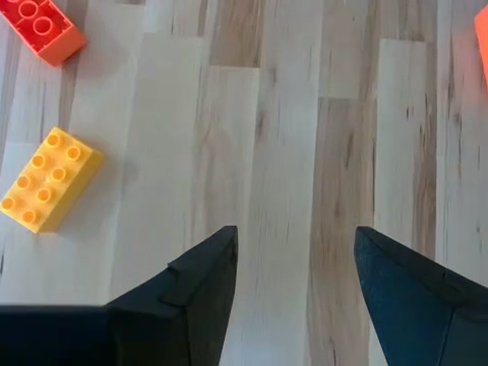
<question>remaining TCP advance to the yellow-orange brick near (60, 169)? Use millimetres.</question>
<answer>Around 106 millimetres forward.</answer>
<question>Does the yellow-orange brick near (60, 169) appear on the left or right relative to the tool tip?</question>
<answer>From what I can see, left.</answer>
